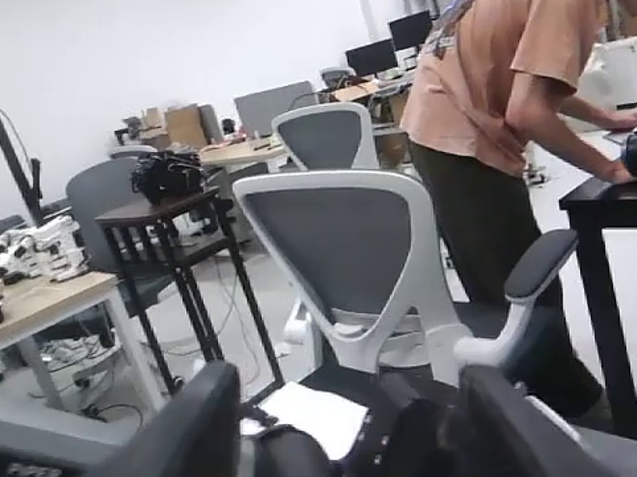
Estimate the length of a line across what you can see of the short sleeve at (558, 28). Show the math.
Physical size ~ 14.7 cm
Endpoints: (527, 19), (594, 38)
Size in pixels = sqrt((594 - 527)**2 + (38 - 19)**2) = 70 px
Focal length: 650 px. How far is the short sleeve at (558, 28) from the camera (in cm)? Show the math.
Distance from the camera = focal length * physical size / size in pixels = 650 * 14.7 / 70 = 136.5 cm
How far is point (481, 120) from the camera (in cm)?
148.7
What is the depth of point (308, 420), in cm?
85.4
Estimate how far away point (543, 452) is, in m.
0.09
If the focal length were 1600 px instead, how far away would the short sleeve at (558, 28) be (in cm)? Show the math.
Distance from the camera = focal length * physical size / size in pixels = 1600 * 14.7 / 70 = 336.0 cm
